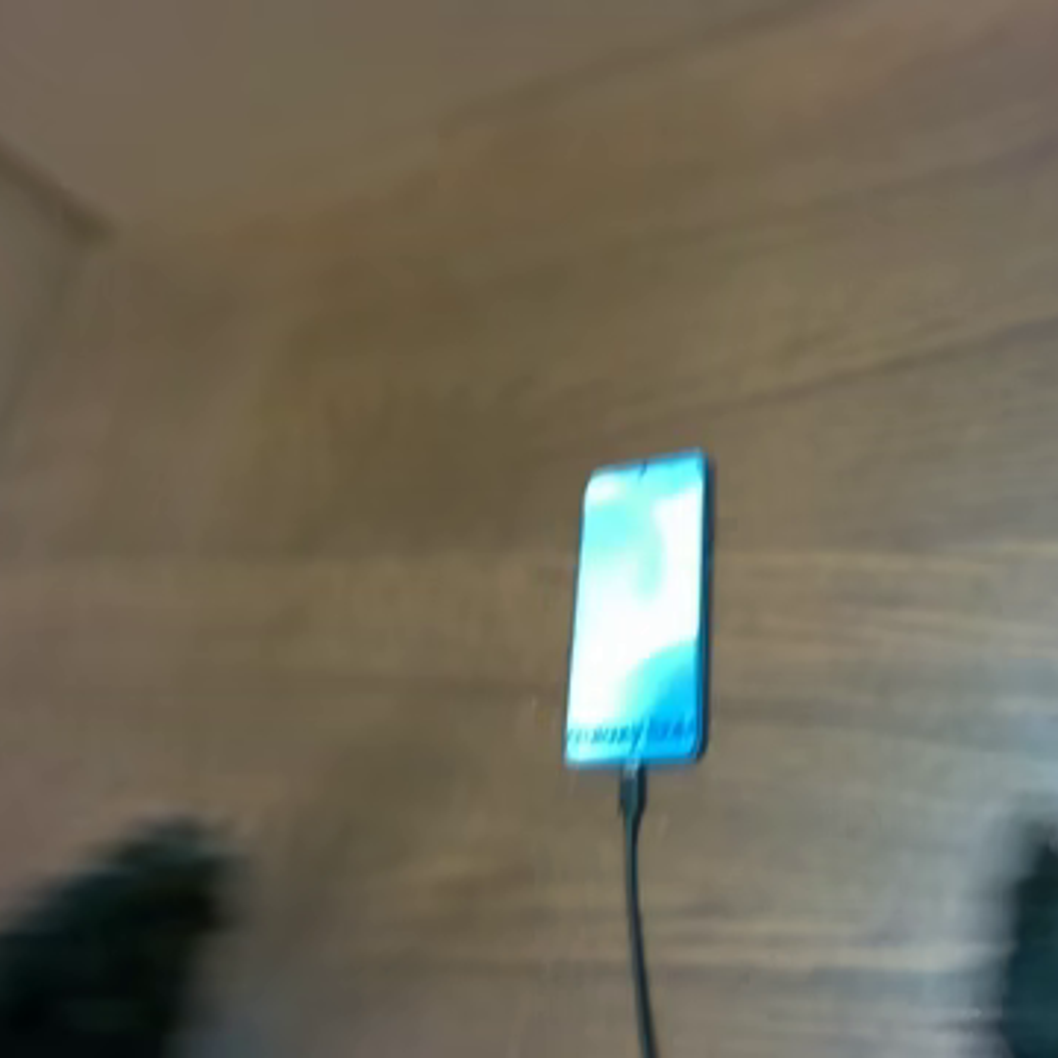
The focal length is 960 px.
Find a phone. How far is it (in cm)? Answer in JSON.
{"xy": [642, 583], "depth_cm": 48.9}
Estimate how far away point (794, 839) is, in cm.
40.8
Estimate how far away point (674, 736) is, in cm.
44.9
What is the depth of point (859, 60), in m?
0.565
